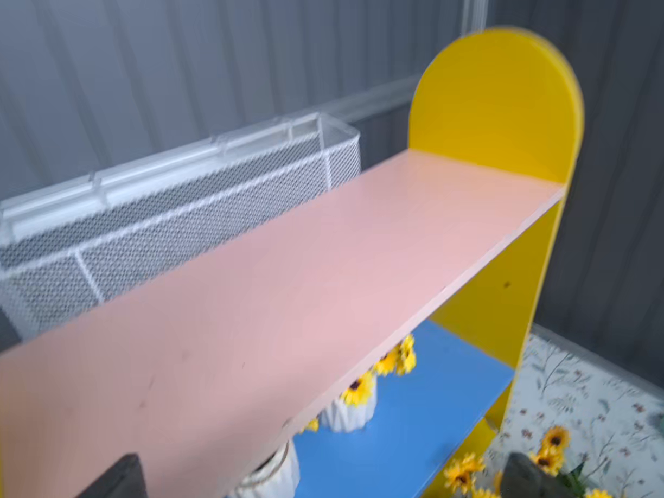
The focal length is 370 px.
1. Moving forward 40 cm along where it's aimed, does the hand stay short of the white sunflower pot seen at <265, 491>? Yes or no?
No.
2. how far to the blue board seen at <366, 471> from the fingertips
39.3 cm.
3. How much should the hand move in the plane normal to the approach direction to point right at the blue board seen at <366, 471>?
Right: 5.5 cm and down: 31.8 cm.
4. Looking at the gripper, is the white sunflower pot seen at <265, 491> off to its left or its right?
Left.
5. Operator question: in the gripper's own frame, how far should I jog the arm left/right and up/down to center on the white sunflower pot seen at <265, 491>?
Left: 5.8 cm and down: 28.0 cm.
